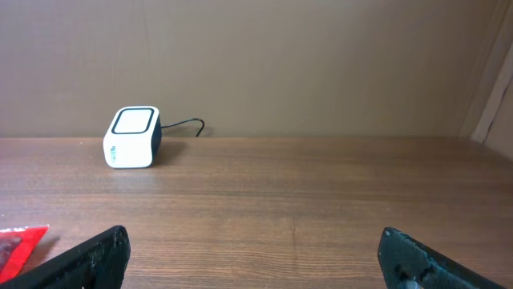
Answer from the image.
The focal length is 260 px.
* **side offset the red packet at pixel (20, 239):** left by 28 cm
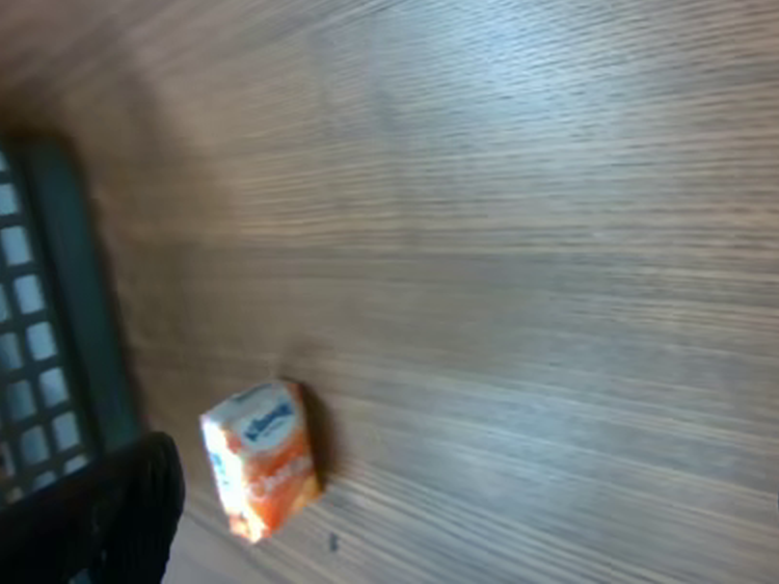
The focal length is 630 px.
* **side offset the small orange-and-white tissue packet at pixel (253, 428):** left by 12 cm
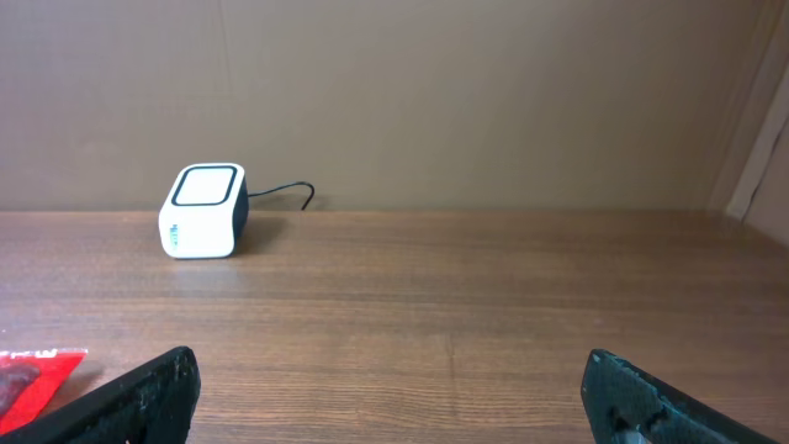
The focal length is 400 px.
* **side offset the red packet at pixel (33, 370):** left by 27 cm
